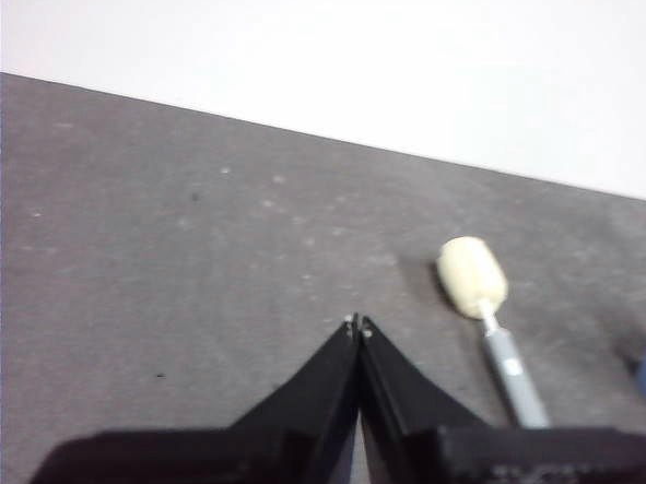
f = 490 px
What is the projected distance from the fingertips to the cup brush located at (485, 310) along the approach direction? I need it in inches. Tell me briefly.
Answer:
11.0 inches more.
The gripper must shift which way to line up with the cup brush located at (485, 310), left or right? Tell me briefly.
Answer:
Right, as far as I can tell.
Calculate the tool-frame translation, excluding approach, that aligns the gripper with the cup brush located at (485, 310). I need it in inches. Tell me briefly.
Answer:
The gripper should go 4.5 inches right and 5.9 inches down.
